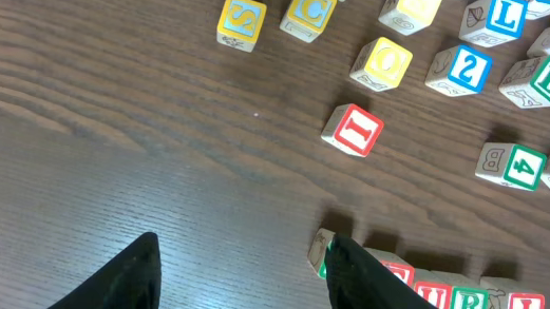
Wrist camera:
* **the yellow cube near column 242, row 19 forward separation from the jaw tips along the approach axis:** 18.7 centimeters
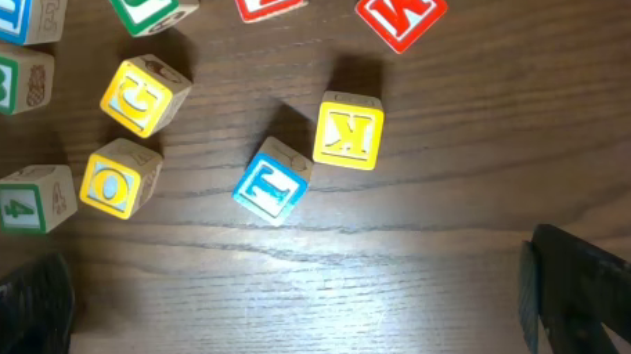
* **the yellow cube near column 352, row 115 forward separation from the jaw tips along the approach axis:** 12.0 centimeters
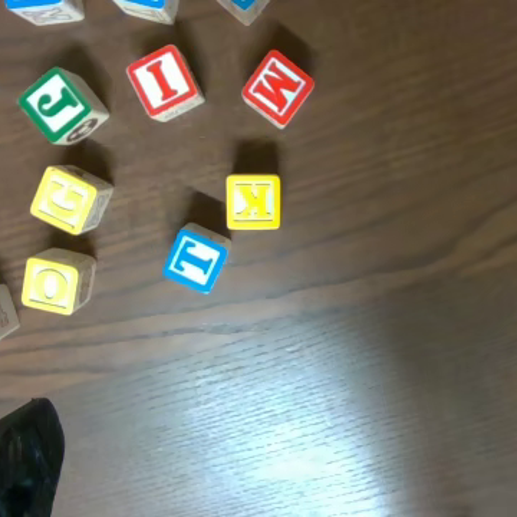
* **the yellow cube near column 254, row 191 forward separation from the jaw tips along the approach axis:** 18.2 centimeters
